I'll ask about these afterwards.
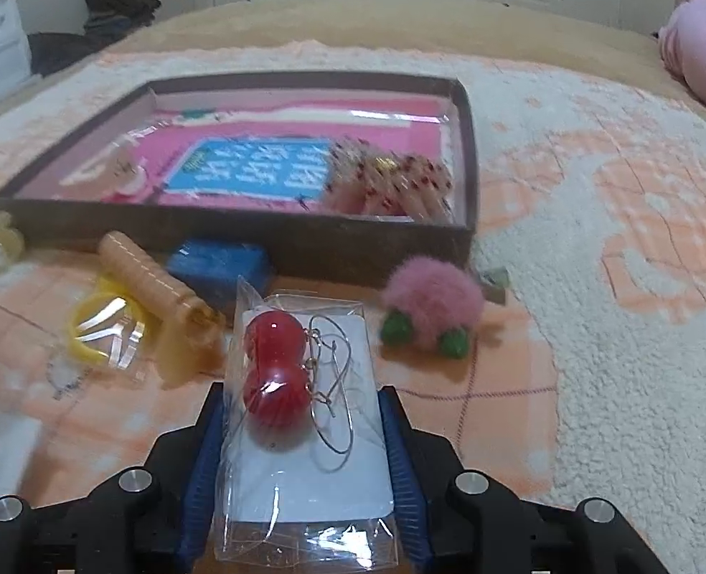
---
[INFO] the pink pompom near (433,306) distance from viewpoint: 16.1 cm
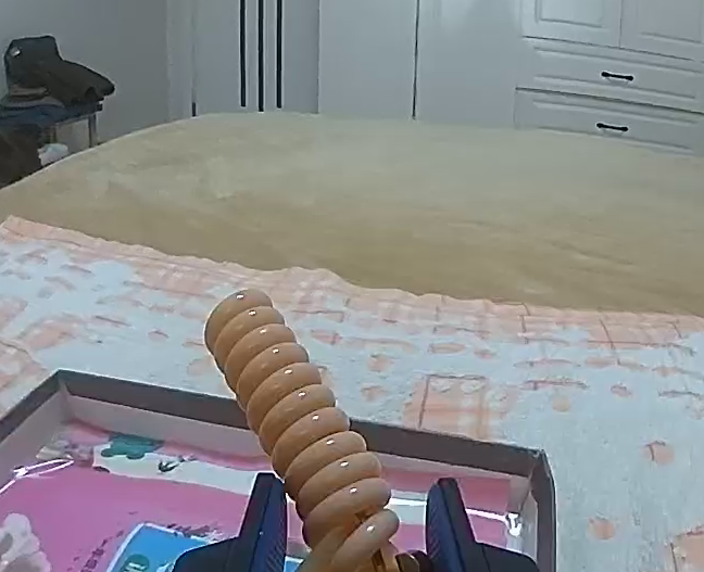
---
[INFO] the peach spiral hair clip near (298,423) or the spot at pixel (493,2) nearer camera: The peach spiral hair clip near (298,423)
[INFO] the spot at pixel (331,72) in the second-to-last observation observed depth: 35.6 cm
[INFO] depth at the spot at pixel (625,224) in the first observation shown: 24.1 cm
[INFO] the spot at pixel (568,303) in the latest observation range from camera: 62.0 cm
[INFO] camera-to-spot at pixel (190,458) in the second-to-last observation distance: 8.2 cm
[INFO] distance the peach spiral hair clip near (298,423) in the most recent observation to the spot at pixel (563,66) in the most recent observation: 259.8 cm
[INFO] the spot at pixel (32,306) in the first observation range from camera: 18.9 cm
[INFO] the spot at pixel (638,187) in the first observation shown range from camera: 27.7 cm
